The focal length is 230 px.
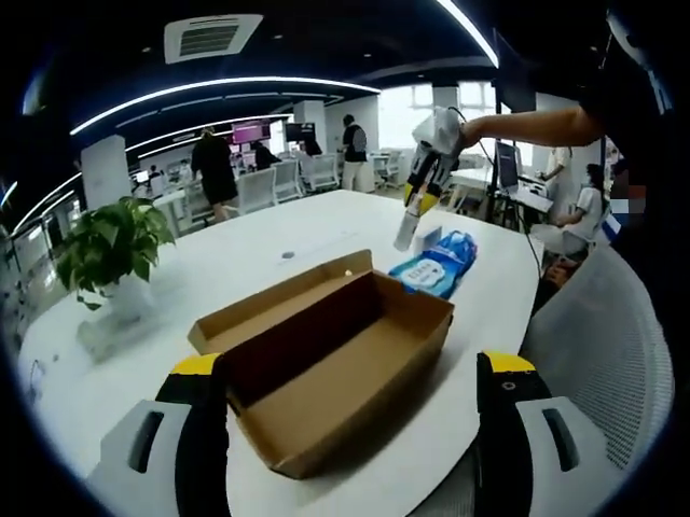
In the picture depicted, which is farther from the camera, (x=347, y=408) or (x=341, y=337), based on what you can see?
(x=341, y=337)

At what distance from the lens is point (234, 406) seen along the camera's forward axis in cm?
17.2

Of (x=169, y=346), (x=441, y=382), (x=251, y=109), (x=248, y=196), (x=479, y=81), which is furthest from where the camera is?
(x=251, y=109)

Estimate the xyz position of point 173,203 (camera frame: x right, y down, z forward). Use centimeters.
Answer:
(-242.8, -71.0, 230.1)

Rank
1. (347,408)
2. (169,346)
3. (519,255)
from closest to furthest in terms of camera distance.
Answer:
(347,408), (169,346), (519,255)

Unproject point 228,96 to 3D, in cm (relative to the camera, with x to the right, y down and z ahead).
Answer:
(-292.7, -372.5, 374.7)

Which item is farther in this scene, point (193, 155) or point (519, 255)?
point (193, 155)

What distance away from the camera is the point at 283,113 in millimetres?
6115

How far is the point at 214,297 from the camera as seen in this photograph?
18.08 inches

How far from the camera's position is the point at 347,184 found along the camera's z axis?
3.88m

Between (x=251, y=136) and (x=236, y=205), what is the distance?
1.66 m

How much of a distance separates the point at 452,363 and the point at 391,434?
145 millimetres

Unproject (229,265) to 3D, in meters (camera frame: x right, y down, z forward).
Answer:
(-0.360, 0.028, 0.592)

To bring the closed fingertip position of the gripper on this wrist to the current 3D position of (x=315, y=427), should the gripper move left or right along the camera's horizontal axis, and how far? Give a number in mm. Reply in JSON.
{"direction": "left", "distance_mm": 44}

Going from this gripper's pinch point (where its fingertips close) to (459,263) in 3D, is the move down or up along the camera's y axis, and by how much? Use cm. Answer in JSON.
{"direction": "up", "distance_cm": 3.3}

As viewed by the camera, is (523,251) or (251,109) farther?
(251,109)

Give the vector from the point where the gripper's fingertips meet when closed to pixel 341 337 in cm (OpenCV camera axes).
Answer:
(-1.7, 8.2, 22.7)

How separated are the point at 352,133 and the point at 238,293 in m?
3.56

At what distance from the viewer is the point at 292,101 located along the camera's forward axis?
562.3 cm

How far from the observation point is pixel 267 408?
0.24m

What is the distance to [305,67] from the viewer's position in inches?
140.41

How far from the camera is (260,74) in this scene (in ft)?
10.31

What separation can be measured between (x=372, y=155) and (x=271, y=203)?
3003 millimetres

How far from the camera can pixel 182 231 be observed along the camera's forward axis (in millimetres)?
2599

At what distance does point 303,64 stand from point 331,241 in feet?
16.02

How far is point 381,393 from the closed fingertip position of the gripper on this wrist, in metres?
0.11

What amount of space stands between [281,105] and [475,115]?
18.123ft
